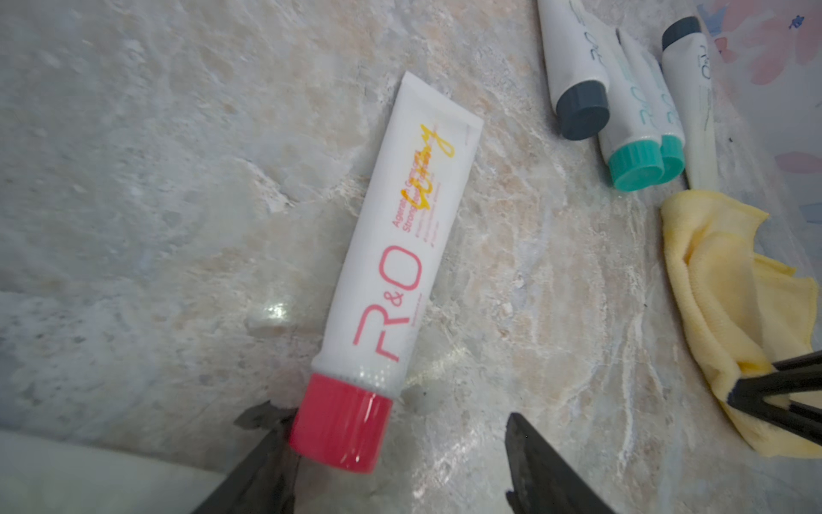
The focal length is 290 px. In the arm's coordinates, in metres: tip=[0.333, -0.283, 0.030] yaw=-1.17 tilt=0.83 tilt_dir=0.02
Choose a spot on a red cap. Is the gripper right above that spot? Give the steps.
Red cap: at (341, 422)
Going straight down, the gripper lands at: (389, 411)
Error right in the picture ~ -0.023 m
Error up in the picture ~ 0.002 m
Picture right, in the arm's axes = (cos(yaw), sin(yaw)) = (cos(-1.17), sin(-1.17)) = (0.390, -0.921)
Picture up, in the arm's axes = (-sin(yaw), cos(yaw)) = (0.921, 0.390)
Move = error right * picture right + error up * picture up = -0.023 * (0.390, -0.921) + 0.002 * (0.921, 0.390) = (-0.007, 0.022) m
Target = tip + move = (0.333, -0.283) + (-0.007, 0.022) = (0.326, -0.261) m
Length of the move = sqrt((-0.007)**2 + 0.022**2) = 0.023 m
Lined up (within 0.02 m)? 0.023 >= 0.02, so no
